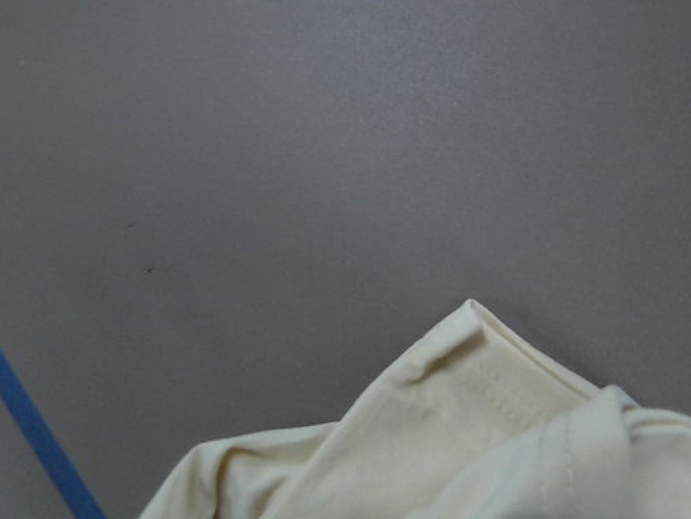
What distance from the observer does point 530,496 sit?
16.4 cm

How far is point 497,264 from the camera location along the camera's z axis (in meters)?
0.221

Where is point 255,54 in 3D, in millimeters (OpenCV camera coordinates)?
(-37, -85, 260)

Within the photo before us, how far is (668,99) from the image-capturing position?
21.8cm

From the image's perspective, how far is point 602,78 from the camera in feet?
0.739

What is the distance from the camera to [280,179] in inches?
9.70

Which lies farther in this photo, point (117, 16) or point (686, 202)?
point (117, 16)

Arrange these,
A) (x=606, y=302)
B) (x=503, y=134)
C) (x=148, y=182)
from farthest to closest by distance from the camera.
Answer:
(x=148, y=182) → (x=503, y=134) → (x=606, y=302)

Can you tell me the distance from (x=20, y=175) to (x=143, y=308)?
85 millimetres

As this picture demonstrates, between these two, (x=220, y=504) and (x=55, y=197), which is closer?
(x=220, y=504)

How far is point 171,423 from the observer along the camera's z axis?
0.236m

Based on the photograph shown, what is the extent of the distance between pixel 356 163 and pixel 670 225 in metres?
0.115

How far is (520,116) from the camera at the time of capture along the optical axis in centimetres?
22.9

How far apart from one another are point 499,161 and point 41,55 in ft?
0.684

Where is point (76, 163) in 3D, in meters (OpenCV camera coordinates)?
(-0.114, -0.041, 0.269)

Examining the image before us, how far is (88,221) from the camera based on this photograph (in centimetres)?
26.2

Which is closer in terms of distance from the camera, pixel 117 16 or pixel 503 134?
pixel 503 134

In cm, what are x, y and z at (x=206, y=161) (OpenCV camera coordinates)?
(-5.6, -4.0, 25.5)

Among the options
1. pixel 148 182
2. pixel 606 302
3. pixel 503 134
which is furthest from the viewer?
pixel 148 182

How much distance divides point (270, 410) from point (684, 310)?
0.485 feet

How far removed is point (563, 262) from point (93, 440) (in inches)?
7.38

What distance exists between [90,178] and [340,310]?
0.402 feet

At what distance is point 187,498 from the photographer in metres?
0.209
